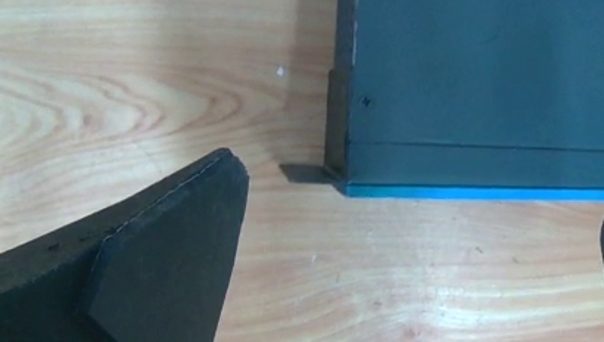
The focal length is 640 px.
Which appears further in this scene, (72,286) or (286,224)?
(286,224)

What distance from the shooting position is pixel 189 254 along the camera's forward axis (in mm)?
125

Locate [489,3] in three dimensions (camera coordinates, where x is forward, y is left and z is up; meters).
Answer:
(0.224, -0.069, 0.062)

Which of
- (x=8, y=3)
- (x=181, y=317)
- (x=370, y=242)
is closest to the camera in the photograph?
(x=181, y=317)

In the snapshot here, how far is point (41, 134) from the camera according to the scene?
0.256 m

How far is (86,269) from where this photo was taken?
98 mm

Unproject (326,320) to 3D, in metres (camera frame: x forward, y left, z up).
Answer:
(0.277, -0.011, -0.063)

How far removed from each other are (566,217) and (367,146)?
120mm

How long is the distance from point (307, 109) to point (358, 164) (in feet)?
0.160

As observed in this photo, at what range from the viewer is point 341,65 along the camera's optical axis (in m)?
0.241

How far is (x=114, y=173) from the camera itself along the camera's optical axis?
0.854 ft

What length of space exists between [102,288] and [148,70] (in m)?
0.172

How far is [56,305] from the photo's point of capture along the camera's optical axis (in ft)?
0.291

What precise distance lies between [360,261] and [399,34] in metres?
0.103

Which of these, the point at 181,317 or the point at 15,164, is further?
the point at 15,164

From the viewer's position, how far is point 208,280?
0.137 meters

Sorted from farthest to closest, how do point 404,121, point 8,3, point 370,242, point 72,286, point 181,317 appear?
point 370,242 → point 8,3 → point 404,121 → point 181,317 → point 72,286

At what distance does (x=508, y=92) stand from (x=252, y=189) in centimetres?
11.0

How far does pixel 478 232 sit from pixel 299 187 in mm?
83

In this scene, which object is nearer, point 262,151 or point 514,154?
point 514,154

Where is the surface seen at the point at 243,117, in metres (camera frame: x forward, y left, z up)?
(0.263, 0.022, 0.022)

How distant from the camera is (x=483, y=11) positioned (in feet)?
0.735

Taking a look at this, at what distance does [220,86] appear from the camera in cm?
26.0
